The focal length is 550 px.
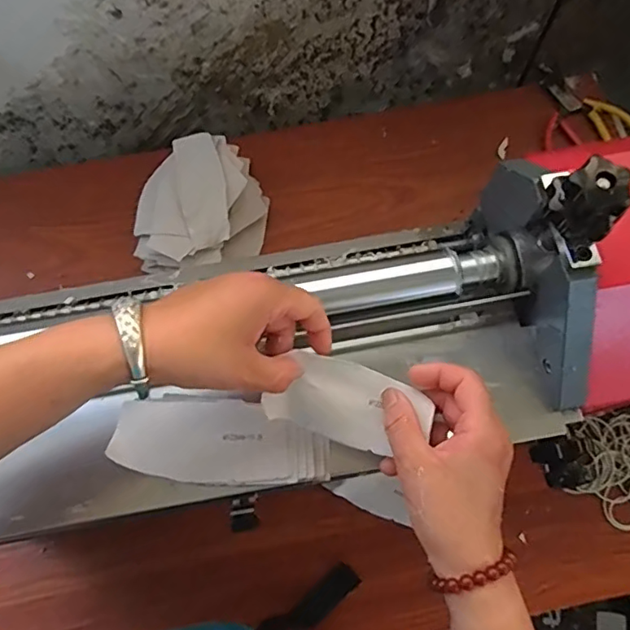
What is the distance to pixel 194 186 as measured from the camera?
62.1cm

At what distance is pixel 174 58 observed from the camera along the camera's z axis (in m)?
0.71

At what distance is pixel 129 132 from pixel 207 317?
62.1 cm

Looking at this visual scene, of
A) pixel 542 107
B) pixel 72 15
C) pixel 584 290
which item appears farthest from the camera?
pixel 542 107

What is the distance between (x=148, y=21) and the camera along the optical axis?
646mm

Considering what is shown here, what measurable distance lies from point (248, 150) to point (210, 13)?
16.1 centimetres

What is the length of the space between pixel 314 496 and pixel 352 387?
0.838ft

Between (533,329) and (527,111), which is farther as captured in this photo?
(527,111)

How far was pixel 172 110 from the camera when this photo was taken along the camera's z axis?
2.607 feet

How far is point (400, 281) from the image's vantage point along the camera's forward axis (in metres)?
0.42

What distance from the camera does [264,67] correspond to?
2.475 feet

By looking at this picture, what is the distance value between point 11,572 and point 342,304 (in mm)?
455

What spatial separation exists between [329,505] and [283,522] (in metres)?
0.05

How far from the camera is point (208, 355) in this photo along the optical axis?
11.96 inches

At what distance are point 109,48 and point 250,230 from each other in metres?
0.28

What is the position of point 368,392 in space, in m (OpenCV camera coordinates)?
(0.036, 0.053, 0.373)

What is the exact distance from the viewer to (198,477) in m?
0.39

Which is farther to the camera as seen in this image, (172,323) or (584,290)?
(584,290)

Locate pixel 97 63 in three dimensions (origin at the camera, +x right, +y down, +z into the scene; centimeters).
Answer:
(-27.2, -31.5, 68.9)

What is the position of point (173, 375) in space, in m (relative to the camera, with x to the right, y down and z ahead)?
(-0.076, 0.033, 0.298)

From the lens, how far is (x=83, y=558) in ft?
1.88

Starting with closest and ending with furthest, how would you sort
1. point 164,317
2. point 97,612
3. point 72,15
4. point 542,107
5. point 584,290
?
point 164,317 < point 584,290 < point 97,612 < point 72,15 < point 542,107

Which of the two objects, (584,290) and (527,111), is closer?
(584,290)
